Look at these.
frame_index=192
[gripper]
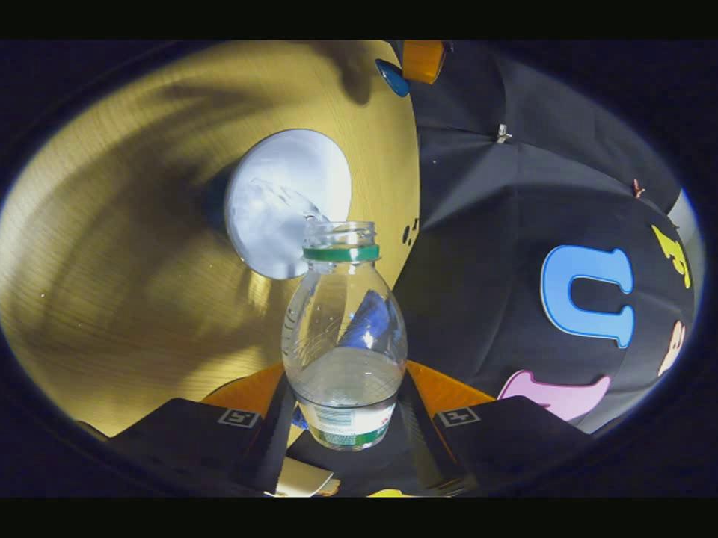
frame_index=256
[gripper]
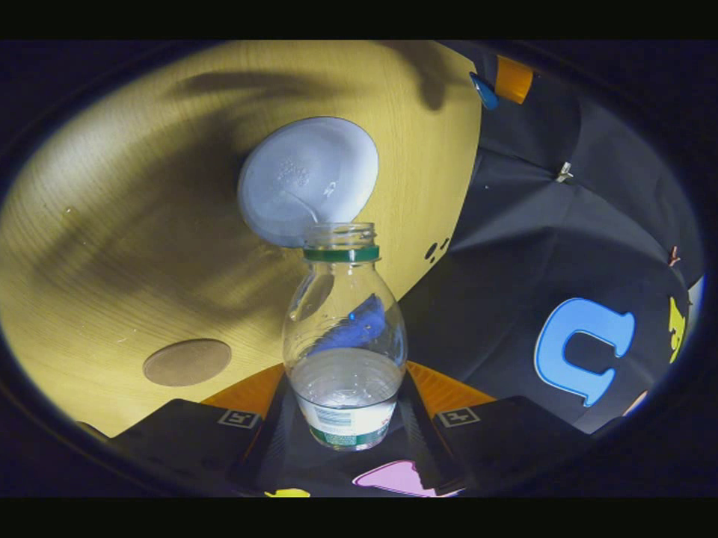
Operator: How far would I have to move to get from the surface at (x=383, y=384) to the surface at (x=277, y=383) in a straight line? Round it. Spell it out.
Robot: Two inches
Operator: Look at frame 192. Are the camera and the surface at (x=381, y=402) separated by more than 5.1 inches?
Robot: No
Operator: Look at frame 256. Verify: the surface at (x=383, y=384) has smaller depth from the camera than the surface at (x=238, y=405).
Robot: No
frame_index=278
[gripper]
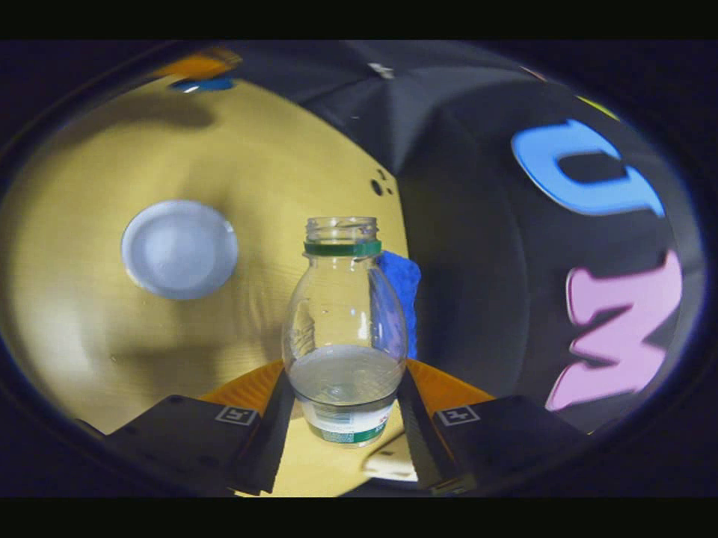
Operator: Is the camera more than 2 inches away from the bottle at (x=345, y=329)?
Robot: Yes
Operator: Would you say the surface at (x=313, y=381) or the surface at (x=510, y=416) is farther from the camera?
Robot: The surface at (x=313, y=381)
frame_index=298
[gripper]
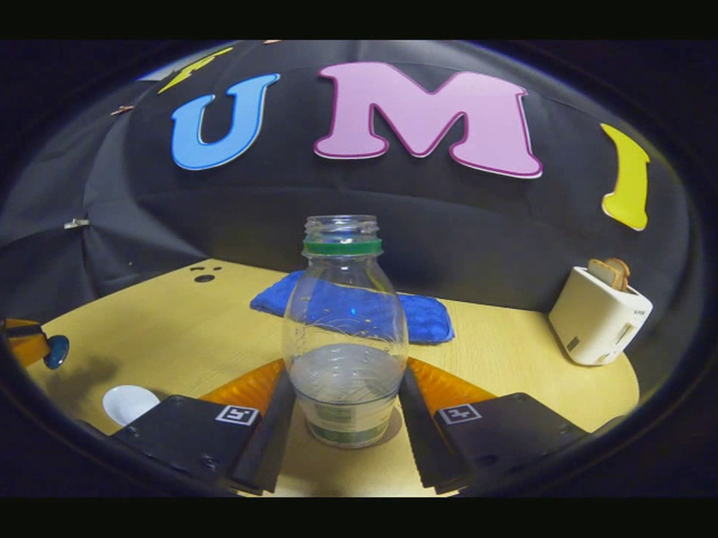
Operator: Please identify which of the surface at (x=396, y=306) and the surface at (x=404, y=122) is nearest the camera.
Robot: The surface at (x=396, y=306)
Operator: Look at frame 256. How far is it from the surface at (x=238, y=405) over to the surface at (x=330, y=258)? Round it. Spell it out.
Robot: Three inches
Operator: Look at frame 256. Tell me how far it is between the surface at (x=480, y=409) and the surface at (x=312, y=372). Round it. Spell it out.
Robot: Three inches
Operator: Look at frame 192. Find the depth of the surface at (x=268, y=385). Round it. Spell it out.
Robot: Four inches
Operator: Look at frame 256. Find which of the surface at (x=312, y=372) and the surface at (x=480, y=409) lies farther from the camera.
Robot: The surface at (x=312, y=372)
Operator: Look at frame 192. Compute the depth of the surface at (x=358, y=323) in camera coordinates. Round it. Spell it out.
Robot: Four inches
